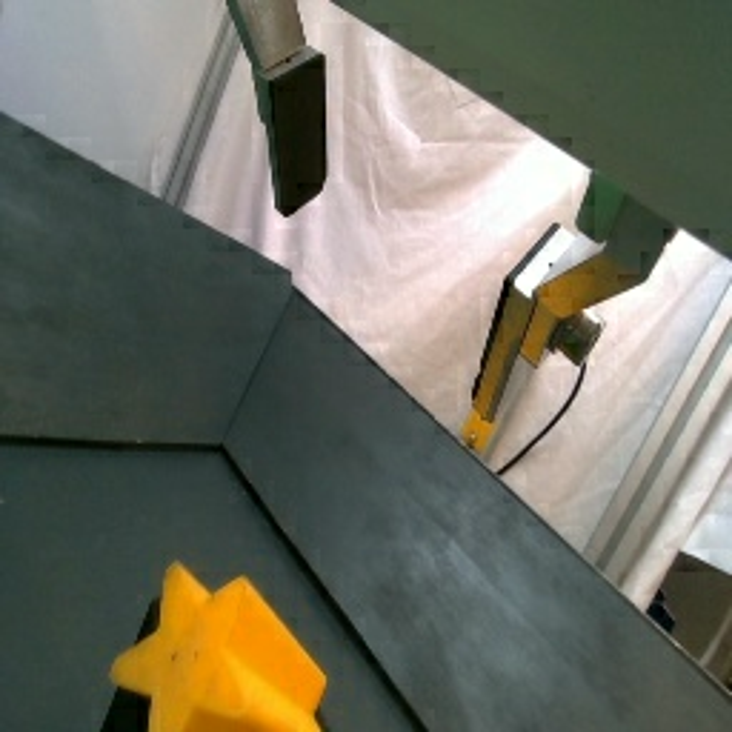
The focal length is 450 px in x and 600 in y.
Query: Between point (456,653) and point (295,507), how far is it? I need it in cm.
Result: about 19.3 centimetres
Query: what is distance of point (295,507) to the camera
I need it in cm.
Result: about 48.3 centimetres
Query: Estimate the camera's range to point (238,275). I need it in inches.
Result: about 23.0 inches
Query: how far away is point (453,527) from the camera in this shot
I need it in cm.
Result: about 46.5 centimetres
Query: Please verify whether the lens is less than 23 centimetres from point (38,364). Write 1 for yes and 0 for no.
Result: 0
